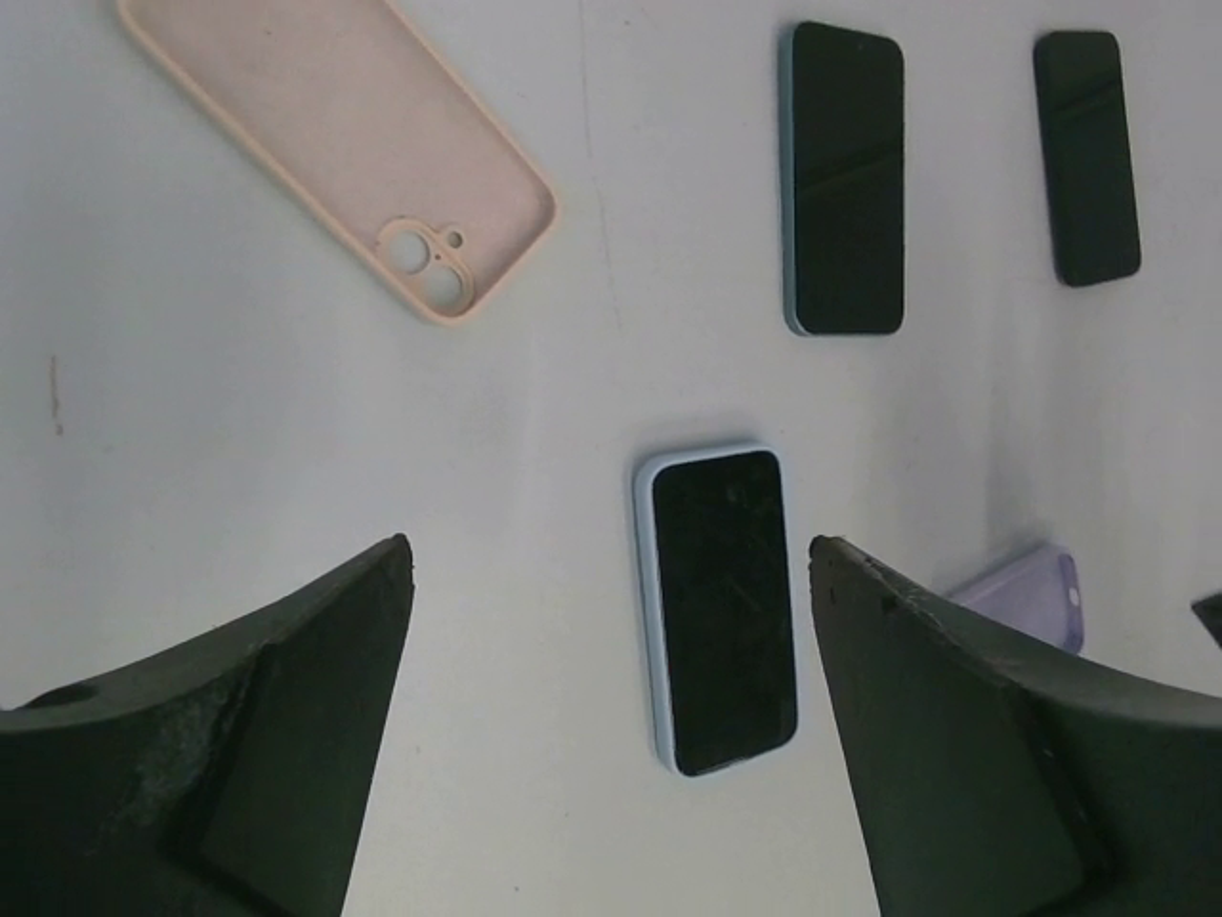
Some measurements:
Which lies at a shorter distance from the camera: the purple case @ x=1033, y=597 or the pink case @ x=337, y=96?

The pink case.

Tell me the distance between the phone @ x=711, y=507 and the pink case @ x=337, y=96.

21.9 cm.

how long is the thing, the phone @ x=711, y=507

14.8 cm.

